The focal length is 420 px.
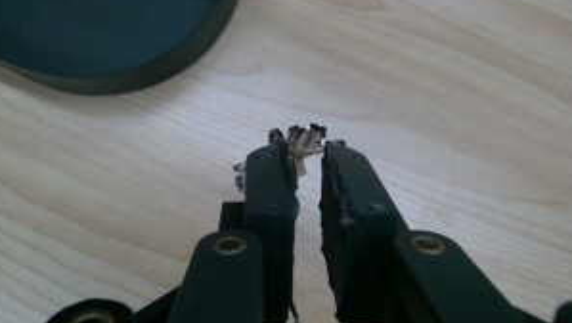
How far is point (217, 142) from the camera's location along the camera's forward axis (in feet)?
0.700

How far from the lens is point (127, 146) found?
0.209 metres

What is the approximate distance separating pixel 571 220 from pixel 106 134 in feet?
0.810

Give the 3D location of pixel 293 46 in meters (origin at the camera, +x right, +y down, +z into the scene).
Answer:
(0.004, -0.062, 0.225)

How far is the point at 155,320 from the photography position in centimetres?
6.3

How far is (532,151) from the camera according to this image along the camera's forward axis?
0.750 ft

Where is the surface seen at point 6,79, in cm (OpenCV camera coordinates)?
(-14.5, -4.3, 20.8)

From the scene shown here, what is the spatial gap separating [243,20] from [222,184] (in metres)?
0.090

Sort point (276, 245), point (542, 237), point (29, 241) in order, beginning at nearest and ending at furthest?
point (276, 245)
point (29, 241)
point (542, 237)

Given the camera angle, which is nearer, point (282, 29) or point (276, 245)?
point (276, 245)

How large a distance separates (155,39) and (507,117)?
0.195 metres

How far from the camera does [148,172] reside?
0.682 feet

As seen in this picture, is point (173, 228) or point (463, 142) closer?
point (173, 228)

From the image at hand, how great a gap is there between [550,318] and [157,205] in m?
0.206

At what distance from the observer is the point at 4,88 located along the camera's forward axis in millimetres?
208

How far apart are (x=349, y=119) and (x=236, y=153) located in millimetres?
62

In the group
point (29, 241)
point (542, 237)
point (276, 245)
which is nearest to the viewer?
point (276, 245)

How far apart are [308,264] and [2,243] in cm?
15.0

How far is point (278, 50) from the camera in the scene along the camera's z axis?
0.734ft

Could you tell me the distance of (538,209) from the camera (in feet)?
0.734

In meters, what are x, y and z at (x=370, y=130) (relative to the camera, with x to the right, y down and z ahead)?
(0.044, -0.016, 0.222)

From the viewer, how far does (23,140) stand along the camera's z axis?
20.5 cm
